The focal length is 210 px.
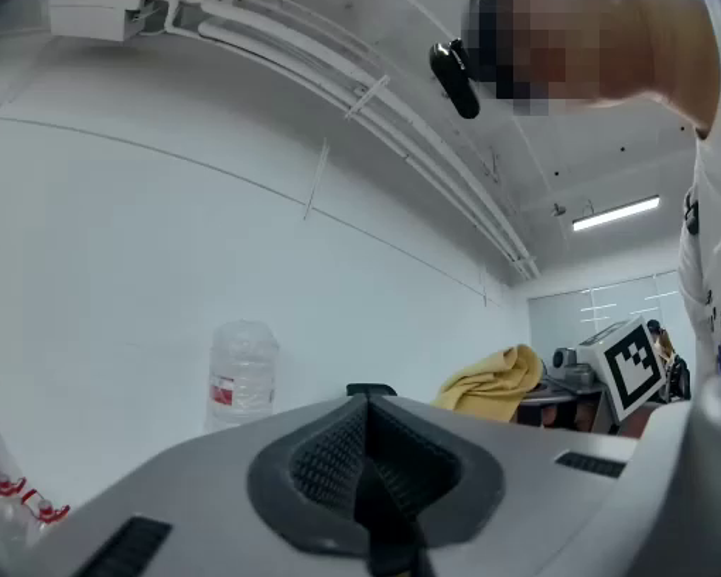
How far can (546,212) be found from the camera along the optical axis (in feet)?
8.856

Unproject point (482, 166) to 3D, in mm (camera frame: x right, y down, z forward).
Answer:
(1272, -1288, 1875)

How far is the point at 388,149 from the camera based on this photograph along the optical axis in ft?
6.016

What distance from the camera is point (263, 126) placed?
110.7 centimetres

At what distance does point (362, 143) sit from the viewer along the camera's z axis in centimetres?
162.7

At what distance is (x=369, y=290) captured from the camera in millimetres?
1371

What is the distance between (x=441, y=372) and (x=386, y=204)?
1.478 metres

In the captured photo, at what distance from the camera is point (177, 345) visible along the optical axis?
0.709 m

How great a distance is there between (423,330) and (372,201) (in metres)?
1.073

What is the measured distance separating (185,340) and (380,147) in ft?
6.736

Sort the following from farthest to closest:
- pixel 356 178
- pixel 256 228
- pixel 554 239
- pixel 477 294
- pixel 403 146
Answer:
pixel 554 239, pixel 477 294, pixel 356 178, pixel 403 146, pixel 256 228

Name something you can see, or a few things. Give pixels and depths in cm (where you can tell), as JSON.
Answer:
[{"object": "cloth", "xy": [492, 375]}, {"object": "bottle", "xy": [242, 372], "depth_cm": 64.6}]

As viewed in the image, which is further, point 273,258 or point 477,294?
point 477,294

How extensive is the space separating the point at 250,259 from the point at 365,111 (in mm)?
1108

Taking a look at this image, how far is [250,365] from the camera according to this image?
0.660 meters

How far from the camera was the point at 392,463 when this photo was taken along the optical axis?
0.264 ft

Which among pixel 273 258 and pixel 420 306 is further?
pixel 420 306

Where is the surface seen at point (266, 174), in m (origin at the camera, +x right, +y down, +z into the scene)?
(-0.535, -0.650, 1.080)
